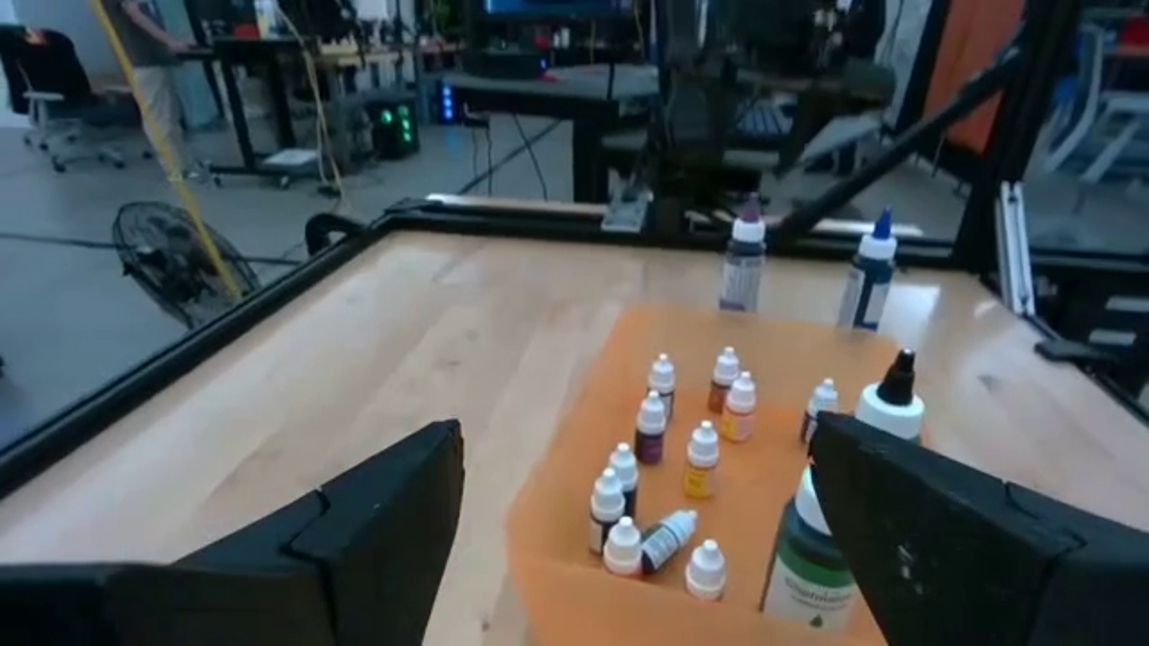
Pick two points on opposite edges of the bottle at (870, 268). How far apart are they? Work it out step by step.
Physical size ≈ 3.5 cm
Edges: (851, 264), (892, 274)
Size in the image = √((892 − 851)² + (274 − 264)²) = 42 px
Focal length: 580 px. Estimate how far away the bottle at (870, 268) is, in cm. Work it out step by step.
Distance from the camera = focal length × physical size / size in the image = 580 × 3.5 / 42 = 48.3 cm
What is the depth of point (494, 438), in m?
0.400
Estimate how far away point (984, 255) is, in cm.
67.6
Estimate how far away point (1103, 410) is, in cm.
44.2
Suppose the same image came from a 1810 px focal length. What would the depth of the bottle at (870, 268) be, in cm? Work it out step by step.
Distance from the camera = focal length × physical size / size in the image = 1810 × 3.5 / 42 = 150.8 cm
